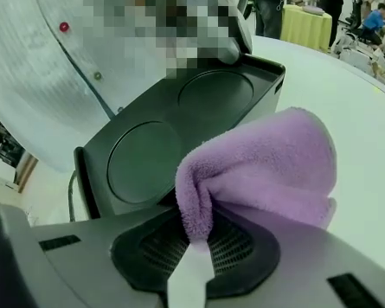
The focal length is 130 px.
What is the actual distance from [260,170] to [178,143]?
76 millimetres

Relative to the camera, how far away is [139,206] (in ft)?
0.385

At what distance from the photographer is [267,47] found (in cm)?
27.3

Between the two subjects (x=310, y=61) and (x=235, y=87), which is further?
(x=310, y=61)

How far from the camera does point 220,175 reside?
96mm

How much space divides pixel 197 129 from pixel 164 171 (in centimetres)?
5.1

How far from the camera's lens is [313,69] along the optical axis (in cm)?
20.1

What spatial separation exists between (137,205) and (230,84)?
6.25 inches

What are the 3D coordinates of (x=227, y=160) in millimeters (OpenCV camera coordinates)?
(26, 5, 93)

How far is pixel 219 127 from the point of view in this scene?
11.9cm

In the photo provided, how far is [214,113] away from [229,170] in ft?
0.200

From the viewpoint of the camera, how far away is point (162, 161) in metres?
0.125

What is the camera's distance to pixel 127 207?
120 mm

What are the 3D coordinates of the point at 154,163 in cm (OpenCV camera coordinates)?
(-3.7, 0.9, 12.6)

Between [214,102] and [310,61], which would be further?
[310,61]

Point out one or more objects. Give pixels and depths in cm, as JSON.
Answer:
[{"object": "box", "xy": [171, 132], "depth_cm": 13.0}, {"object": "cloth", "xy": [267, 163], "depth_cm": 8.6}]

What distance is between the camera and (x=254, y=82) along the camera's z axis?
0.123m
